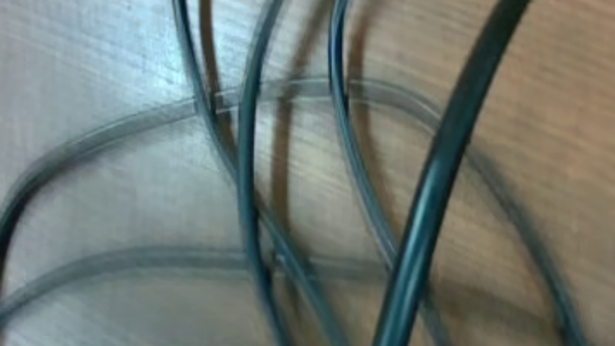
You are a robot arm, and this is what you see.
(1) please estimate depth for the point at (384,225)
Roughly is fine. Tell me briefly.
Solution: That's 13 cm.
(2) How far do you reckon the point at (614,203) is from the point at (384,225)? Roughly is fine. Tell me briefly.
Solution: Best guess: 5 cm.
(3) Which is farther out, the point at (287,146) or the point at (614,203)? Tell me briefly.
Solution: I think the point at (287,146).
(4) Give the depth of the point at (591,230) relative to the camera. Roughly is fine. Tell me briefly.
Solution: Its depth is about 12 cm.
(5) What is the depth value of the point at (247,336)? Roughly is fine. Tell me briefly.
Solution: It's about 14 cm away.
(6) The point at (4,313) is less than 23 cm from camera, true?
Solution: Yep.
